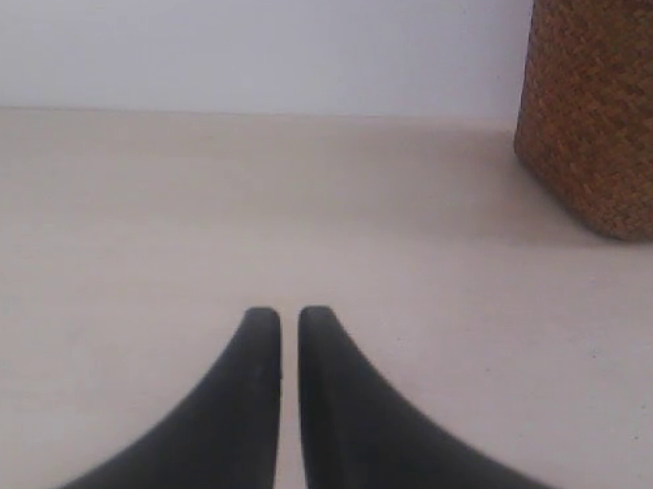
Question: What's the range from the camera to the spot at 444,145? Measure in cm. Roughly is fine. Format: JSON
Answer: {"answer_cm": 64}

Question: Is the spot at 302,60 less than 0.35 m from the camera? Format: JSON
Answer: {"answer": false}

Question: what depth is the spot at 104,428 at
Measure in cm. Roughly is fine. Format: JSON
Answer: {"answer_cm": 33}

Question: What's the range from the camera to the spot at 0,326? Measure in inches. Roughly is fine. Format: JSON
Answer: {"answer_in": 15}

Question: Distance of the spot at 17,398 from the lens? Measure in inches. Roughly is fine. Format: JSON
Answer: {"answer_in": 13}

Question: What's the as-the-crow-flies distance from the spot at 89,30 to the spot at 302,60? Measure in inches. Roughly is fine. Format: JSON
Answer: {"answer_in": 8}

